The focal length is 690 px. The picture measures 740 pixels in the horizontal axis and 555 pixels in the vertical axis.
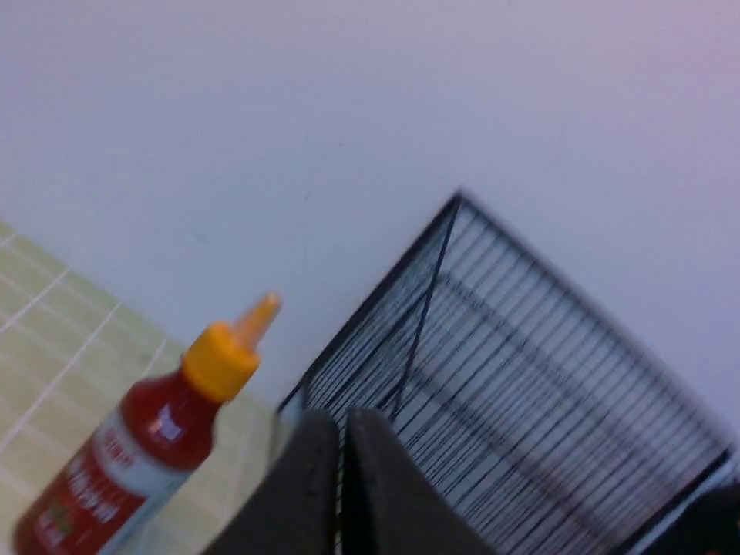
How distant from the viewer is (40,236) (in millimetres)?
543

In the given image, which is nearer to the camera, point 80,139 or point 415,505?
point 415,505

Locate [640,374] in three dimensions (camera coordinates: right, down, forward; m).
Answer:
(0.245, 0.088, 0.649)

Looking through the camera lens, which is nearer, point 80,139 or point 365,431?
point 365,431

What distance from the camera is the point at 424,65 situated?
0.532 metres

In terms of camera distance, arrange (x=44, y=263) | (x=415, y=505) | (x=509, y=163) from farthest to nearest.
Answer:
1. (x=509, y=163)
2. (x=44, y=263)
3. (x=415, y=505)

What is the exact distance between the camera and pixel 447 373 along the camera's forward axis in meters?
0.638

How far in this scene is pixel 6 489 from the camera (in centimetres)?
33.3

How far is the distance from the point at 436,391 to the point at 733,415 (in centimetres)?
28.2

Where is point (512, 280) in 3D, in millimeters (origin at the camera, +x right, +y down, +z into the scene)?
(122, 3, 610)

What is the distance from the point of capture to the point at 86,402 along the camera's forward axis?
0.420m

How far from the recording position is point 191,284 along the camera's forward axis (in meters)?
0.591

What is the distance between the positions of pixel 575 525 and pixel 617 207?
310mm

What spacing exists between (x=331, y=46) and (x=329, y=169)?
9.3cm

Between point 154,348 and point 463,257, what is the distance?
0.265 m

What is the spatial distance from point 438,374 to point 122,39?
1.254 feet

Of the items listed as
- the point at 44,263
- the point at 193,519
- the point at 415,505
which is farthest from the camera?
the point at 44,263

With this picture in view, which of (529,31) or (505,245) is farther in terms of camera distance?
(505,245)

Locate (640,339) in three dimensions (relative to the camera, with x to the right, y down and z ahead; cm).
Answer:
(24.1, 5.6, 63.9)

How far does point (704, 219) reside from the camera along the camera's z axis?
59.7 centimetres

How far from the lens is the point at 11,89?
0.519 m

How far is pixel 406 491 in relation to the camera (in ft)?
0.284

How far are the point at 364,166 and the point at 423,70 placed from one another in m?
0.086
